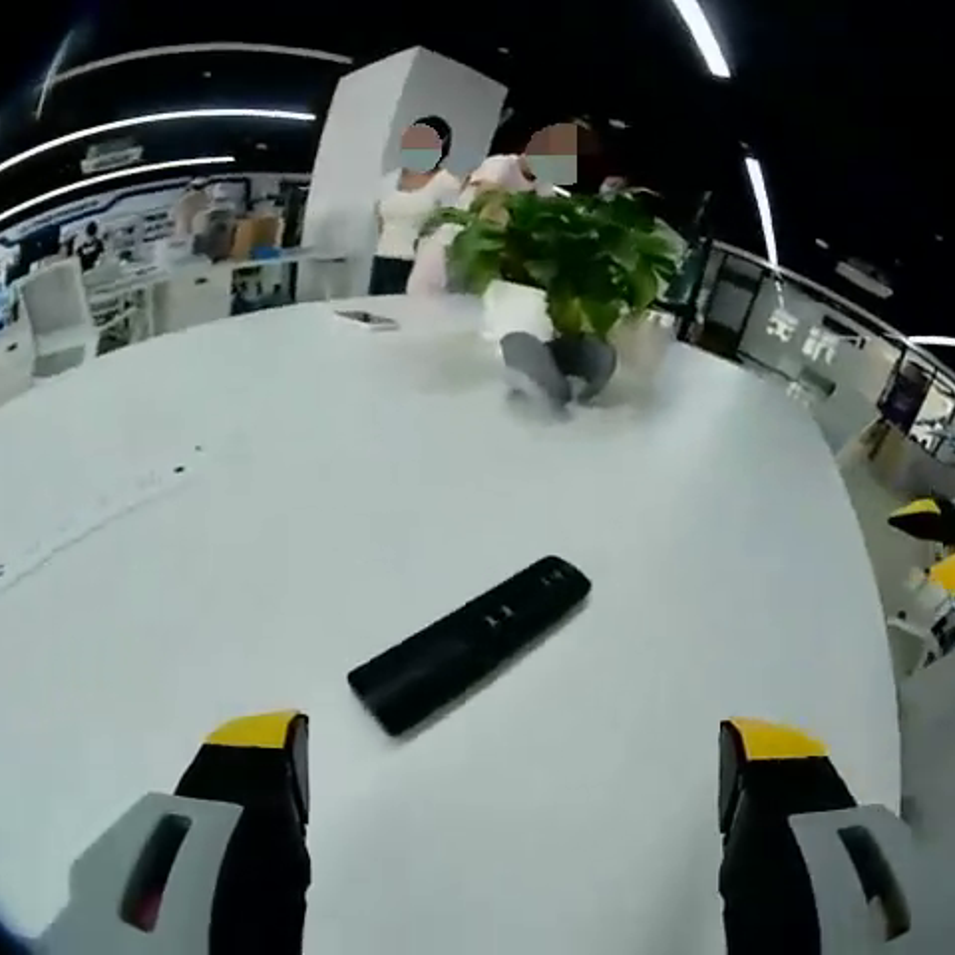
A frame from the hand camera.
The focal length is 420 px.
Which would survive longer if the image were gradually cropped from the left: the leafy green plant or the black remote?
The leafy green plant
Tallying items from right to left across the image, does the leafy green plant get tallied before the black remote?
Yes
